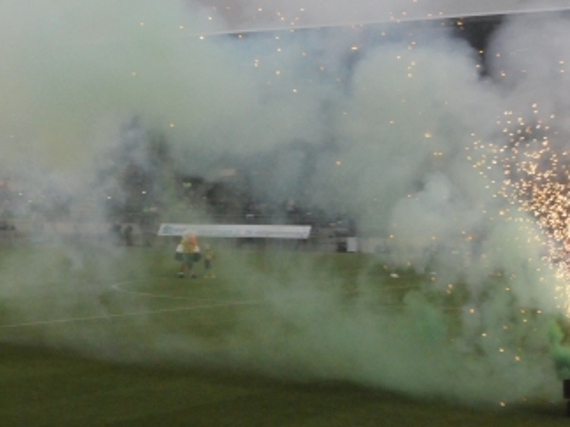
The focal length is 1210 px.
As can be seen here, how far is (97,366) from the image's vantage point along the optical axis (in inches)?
633

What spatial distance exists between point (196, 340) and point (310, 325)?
185 centimetres

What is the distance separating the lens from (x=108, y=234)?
35.4m

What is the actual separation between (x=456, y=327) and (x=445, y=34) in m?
4.19

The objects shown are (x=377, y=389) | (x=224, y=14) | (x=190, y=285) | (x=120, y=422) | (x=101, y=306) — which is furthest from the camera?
(x=190, y=285)

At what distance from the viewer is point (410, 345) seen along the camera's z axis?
53.9 ft

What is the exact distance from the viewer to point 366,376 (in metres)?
15.1

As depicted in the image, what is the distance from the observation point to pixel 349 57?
1610 cm

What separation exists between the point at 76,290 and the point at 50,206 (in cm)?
504

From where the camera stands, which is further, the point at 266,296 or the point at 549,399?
the point at 266,296

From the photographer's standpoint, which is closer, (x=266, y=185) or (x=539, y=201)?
(x=539, y=201)

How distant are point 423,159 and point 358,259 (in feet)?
51.1

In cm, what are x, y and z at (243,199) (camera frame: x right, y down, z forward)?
(-112, -38, 3251)

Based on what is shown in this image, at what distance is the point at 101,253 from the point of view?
3500 cm

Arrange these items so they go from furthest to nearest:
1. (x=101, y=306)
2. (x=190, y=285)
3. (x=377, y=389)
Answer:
(x=190, y=285) → (x=101, y=306) → (x=377, y=389)

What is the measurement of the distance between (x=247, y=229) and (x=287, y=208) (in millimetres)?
1885

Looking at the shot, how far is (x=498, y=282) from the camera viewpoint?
14.6 m

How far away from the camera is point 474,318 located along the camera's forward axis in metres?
15.2

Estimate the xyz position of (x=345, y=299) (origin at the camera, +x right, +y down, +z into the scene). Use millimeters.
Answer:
(1037, 1491, 21143)

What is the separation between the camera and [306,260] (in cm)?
3035

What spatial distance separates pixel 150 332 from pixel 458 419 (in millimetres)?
8360

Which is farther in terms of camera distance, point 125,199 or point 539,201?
point 125,199

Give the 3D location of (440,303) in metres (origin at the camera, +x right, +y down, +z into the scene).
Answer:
(2.03, 1.18, 16.17)
